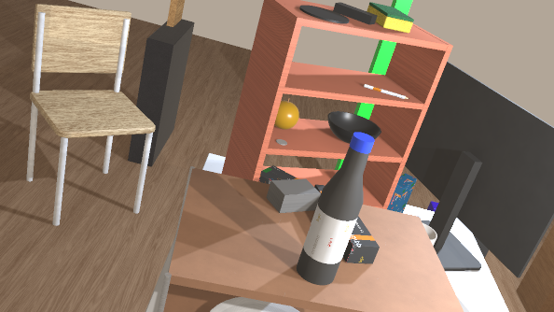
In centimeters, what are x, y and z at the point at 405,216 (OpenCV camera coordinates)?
(24.9, 11.7, 109.9)

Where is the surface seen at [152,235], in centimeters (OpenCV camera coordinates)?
(-57.0, 36.5, 258.2)

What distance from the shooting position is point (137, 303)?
2.175m

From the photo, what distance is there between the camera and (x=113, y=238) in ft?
8.170

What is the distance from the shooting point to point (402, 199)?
57.94 inches

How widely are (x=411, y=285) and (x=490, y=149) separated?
0.643 meters

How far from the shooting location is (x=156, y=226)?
8.708 ft

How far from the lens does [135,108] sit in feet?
8.690

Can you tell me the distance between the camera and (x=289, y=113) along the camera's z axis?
1235mm

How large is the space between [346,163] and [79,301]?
166.2 cm

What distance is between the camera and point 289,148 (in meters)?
1.189

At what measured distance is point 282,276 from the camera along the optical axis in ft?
2.711

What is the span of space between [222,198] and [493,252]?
750 mm

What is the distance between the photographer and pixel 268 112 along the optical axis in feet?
3.719

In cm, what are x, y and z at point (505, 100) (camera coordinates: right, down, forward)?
(55.3, -13.4, 137.6)
